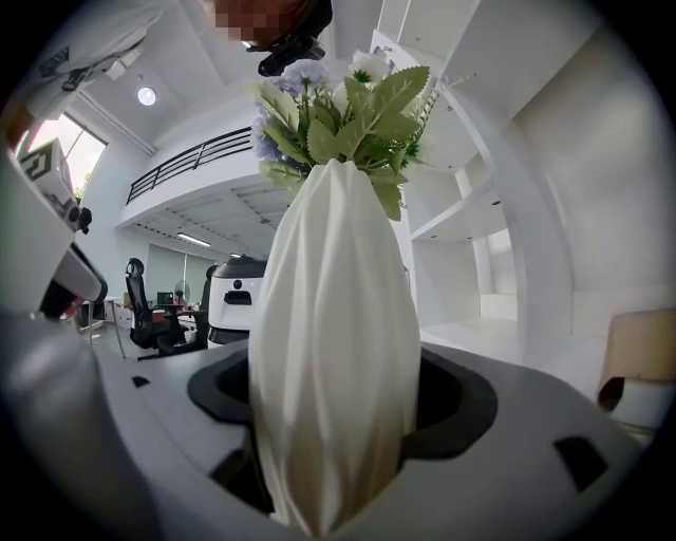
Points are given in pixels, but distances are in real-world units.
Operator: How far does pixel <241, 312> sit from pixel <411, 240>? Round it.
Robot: About 91 cm, straight-line.
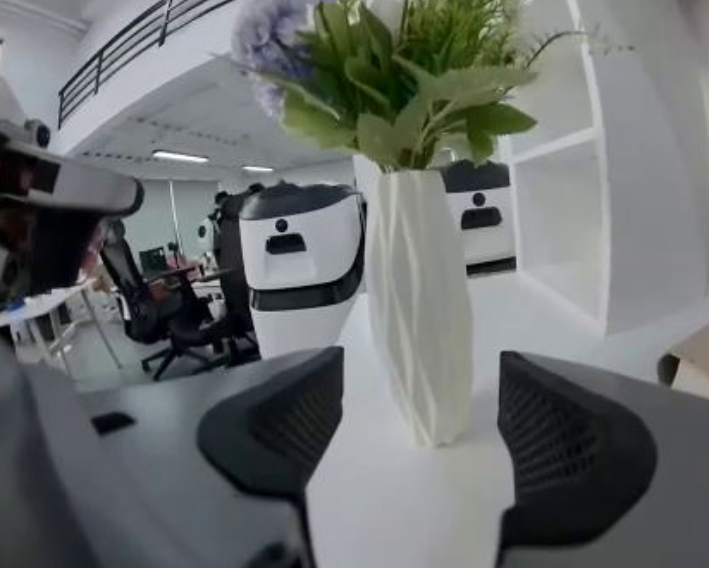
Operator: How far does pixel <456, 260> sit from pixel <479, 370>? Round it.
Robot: About 19 cm, straight-line.
